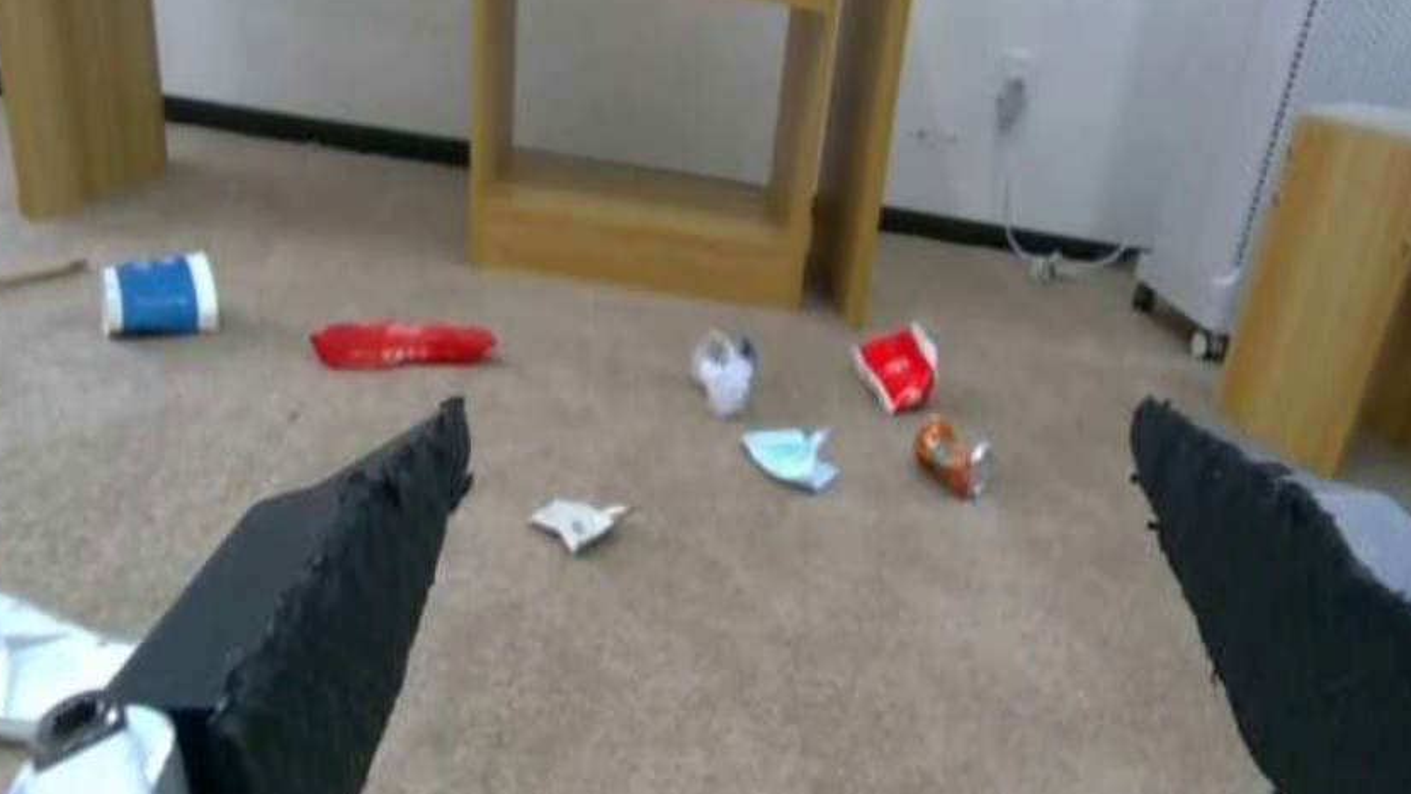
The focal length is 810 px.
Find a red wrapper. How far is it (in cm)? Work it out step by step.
Pixel: (347, 347)
Endpoints: (315, 349), (495, 342)
Span in pixels = sqrt((495 - 315)**2 + (349 - 342)**2) = 180 px
Physical span ~ 21.6 cm
Depth = focal length * physical span / span in pixels = 810 * 21.6 / 180 = 97.2 cm
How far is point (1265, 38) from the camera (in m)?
1.516
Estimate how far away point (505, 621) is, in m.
0.708
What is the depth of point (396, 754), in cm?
58.2
